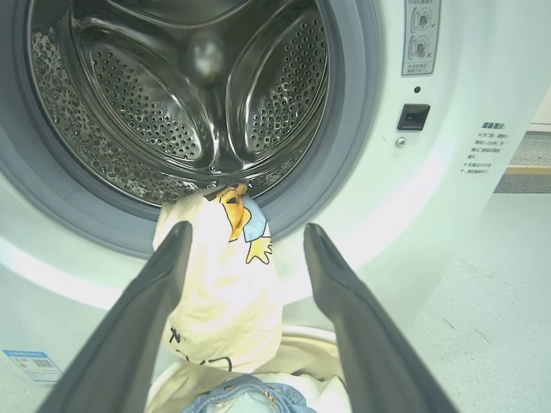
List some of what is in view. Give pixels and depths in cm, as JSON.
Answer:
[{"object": "hanging cream garment", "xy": [224, 287], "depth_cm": 27.3}]

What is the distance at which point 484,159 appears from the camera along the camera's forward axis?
0.25 meters

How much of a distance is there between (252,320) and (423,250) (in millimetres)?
197

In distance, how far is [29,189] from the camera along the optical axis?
241 millimetres

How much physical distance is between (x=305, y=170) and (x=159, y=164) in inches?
17.46

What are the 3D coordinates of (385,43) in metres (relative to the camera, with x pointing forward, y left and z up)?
(0.207, -0.081, 0.120)

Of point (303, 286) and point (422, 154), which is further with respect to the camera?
point (303, 286)

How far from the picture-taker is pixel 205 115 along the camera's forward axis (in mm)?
581

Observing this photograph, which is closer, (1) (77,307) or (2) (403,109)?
(2) (403,109)

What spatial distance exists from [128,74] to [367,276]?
0.55 metres

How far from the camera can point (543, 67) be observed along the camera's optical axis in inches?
8.33

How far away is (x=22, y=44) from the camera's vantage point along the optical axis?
8.71 inches

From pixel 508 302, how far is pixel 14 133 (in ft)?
3.20

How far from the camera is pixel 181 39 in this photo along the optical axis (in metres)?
0.49

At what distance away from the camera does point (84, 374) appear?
0.169 ft

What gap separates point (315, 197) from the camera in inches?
10.98

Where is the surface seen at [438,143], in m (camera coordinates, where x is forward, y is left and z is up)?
(0.250, -0.141, 0.054)
